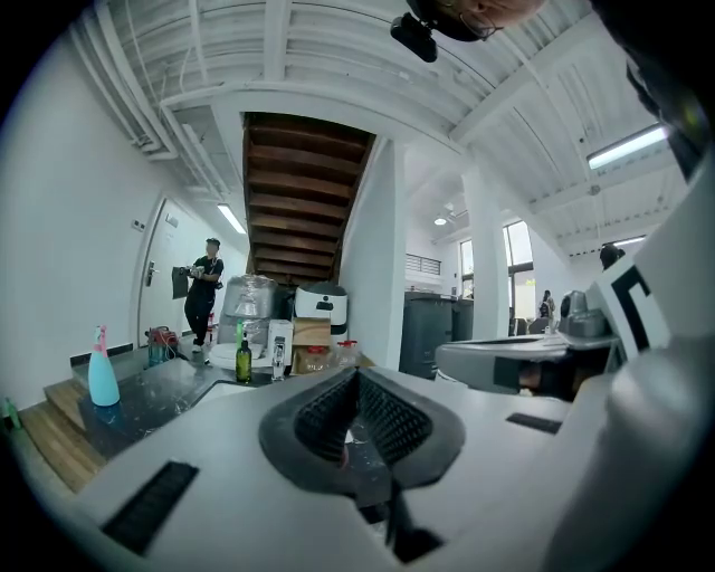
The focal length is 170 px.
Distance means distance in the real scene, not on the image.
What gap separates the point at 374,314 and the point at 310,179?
1569 mm

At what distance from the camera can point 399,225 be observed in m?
1.13

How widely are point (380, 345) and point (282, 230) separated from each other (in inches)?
75.24

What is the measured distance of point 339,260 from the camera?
2888mm

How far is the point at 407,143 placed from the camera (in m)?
1.23

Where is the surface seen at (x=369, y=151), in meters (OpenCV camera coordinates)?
(0.117, -1.313, 1.412)

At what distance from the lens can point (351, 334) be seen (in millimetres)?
1789

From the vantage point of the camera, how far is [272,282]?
1.66m

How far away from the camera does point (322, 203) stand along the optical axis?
74.20 inches

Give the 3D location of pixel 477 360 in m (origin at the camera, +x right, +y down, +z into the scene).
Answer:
(0.082, 0.052, 0.095)

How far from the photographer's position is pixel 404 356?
1269mm

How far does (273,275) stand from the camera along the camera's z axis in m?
2.54

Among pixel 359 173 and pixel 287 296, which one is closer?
pixel 359 173

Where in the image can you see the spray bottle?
(103,375)

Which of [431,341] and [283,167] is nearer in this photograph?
[431,341]

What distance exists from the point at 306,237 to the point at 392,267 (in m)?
1.59

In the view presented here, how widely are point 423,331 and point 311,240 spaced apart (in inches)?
71.75
